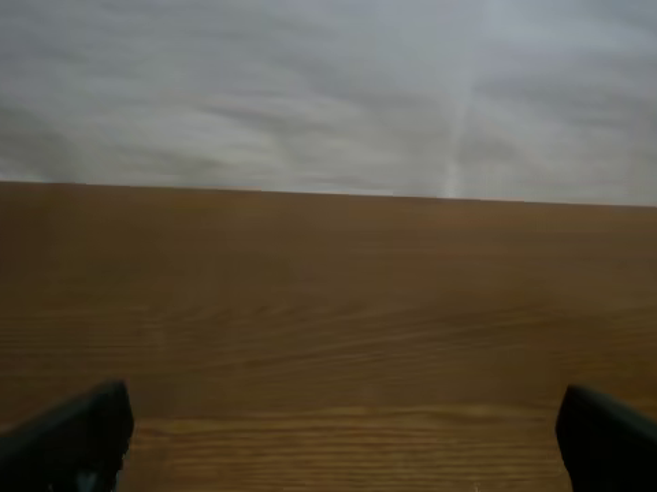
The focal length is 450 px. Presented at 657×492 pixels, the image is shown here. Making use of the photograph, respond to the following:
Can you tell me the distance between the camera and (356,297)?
1.406 ft

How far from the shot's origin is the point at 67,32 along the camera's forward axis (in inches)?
20.66

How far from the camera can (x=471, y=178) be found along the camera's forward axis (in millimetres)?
663

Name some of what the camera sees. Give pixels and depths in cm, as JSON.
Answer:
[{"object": "pale wall", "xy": [322, 84], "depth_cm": 58.0}]

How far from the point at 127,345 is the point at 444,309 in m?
0.28

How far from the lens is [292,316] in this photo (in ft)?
1.30

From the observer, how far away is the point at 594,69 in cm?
59.7

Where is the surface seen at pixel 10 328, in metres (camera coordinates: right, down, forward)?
(-0.253, 0.066, 0.357)

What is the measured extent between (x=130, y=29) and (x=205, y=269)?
0.31 meters

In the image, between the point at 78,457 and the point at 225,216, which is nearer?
the point at 78,457

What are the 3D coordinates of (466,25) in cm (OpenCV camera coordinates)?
(17.6, -28.2, 55.8)

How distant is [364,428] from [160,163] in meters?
0.47

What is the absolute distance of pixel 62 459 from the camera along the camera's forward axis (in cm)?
7.9

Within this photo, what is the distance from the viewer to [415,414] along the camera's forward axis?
12.32 inches

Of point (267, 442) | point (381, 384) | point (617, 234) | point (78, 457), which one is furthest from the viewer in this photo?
point (617, 234)

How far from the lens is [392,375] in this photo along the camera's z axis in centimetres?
34.5

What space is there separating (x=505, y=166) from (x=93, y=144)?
58.0 cm

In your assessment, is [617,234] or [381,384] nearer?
[381,384]
